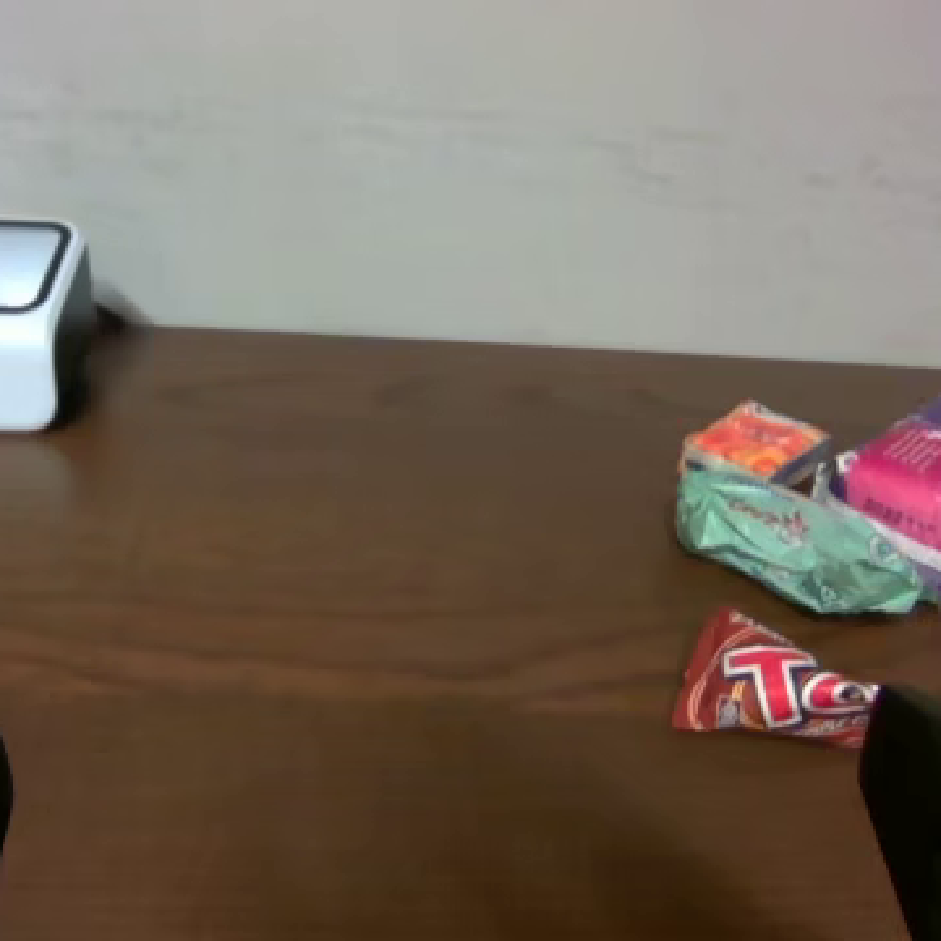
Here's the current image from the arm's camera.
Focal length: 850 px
- the green packet at (x=811, y=550) span across: 4.7 cm
- the green packet at (x=811, y=550) or the red candy bar at (x=759, y=688) farther away: The green packet
